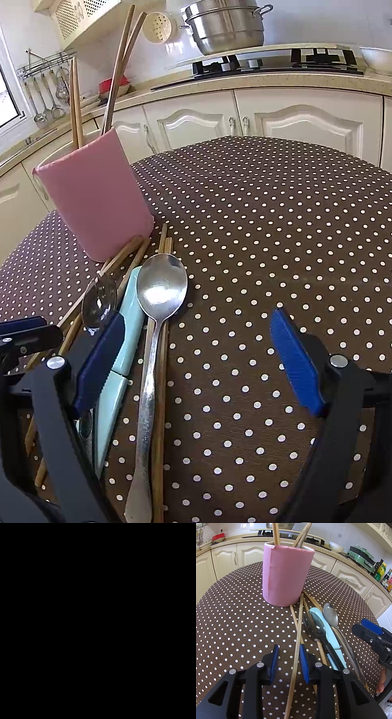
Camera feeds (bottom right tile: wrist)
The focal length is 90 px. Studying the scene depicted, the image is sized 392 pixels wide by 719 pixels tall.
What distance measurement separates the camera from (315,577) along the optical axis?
0.288m

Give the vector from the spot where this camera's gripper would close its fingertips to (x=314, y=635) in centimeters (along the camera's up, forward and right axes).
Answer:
(1.6, 1.2, 4.0)

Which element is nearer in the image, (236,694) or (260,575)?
(236,694)

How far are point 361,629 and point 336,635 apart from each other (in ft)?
0.175

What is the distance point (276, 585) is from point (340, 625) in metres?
0.150

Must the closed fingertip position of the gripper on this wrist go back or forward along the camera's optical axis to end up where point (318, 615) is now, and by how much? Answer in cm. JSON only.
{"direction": "forward", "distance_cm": 4.2}

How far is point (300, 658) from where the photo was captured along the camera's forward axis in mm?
120

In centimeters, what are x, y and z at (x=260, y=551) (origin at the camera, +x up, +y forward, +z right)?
(55.4, 54.7, -25.1)

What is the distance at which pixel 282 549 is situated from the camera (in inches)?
3.57

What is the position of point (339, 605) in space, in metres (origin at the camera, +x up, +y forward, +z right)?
(0.041, 0.225, 0.122)

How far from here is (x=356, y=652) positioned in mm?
152

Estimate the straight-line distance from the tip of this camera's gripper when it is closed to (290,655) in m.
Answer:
0.012

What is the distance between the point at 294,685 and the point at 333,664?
67 millimetres

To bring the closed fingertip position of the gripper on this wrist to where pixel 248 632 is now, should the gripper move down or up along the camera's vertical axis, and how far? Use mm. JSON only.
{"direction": "up", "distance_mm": 21}

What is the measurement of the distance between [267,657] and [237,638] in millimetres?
67

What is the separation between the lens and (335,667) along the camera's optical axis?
12.2 cm

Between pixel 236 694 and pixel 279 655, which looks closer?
pixel 236 694

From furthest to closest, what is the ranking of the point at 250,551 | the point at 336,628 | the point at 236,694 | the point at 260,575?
1. the point at 250,551
2. the point at 260,575
3. the point at 336,628
4. the point at 236,694

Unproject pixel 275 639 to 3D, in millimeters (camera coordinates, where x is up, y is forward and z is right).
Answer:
(-28, 135, -27)

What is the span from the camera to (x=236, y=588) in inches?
7.10

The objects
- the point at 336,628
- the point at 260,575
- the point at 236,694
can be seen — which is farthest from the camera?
the point at 260,575

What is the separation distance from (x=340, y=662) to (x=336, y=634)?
0.184ft

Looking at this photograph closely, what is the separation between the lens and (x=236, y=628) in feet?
0.423

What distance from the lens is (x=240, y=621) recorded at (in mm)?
138

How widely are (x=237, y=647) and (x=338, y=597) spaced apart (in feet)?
0.915

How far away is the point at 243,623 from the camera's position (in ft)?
0.450

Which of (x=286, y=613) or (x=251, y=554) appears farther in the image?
(x=251, y=554)
